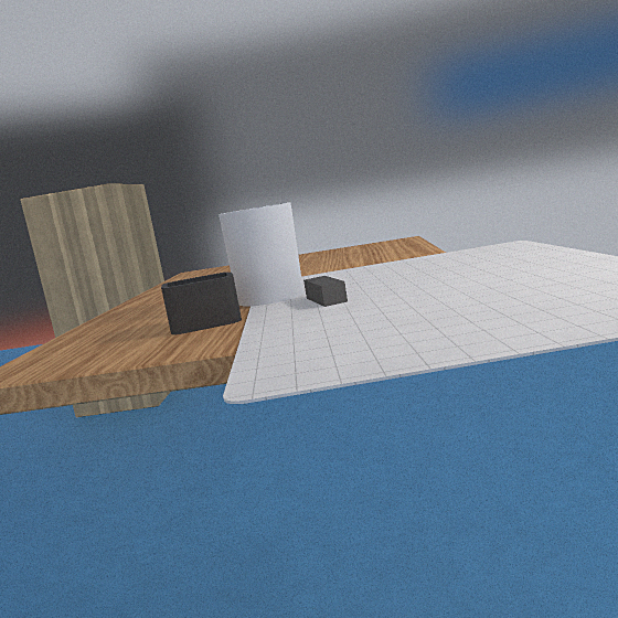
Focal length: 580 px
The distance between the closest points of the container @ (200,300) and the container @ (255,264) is 3.3 cm.
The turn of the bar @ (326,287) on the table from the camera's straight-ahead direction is 15 degrees.
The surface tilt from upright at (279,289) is 1 degree.
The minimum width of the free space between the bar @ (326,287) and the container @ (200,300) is 8.6 cm.
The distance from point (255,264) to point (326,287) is 11.3 cm.
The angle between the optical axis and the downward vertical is 79 degrees.
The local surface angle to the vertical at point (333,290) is 1 degree.
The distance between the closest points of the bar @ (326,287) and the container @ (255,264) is 2.4 cm.
